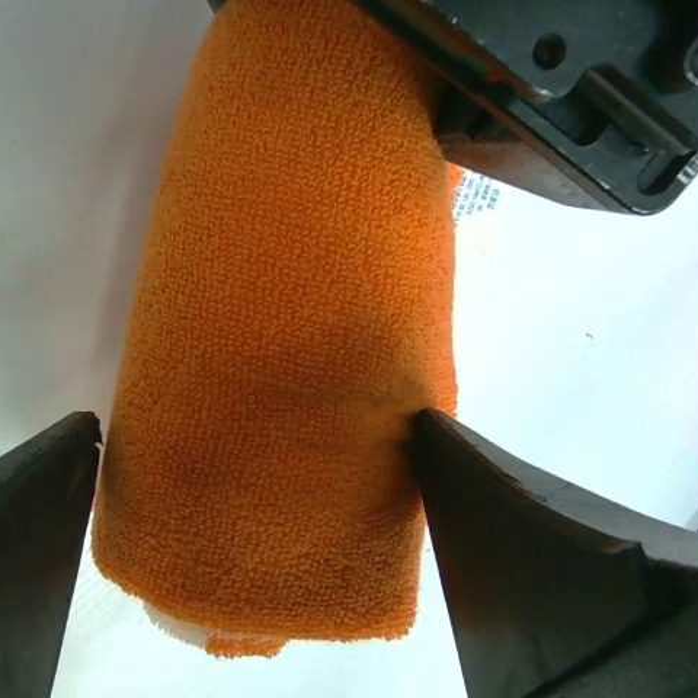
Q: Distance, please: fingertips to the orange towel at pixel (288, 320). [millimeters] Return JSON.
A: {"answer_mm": 33}
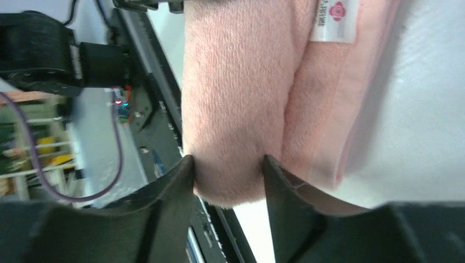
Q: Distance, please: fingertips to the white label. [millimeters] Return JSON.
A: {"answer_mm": 103}
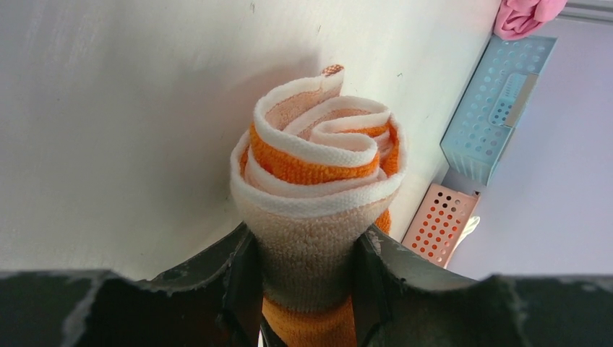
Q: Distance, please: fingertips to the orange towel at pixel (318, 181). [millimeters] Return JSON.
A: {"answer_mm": 57}
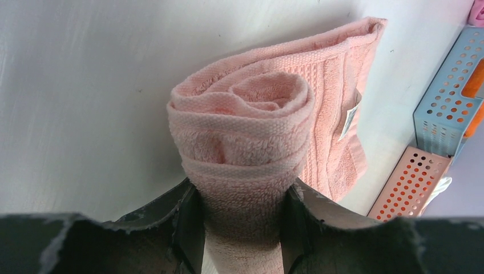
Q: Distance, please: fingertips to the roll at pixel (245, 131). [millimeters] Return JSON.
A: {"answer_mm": 62}
